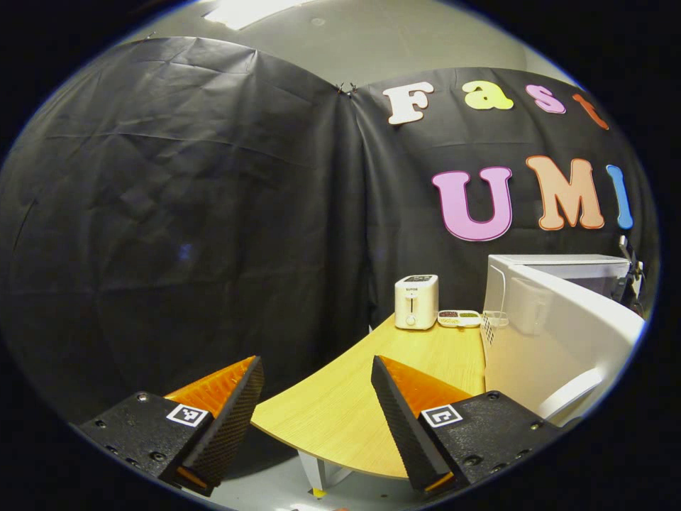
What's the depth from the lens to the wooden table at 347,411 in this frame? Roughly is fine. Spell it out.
twenty-six centimetres

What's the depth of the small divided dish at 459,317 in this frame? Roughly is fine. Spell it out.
sixty-seven centimetres

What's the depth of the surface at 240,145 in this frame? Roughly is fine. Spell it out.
forty-seven centimetres

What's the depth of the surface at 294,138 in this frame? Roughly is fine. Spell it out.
sixty-three centimetres

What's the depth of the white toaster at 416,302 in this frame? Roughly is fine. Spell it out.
sixty-three centimetres

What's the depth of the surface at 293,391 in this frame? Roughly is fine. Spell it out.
thirty-two centimetres

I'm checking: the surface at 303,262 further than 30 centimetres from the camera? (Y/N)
Y

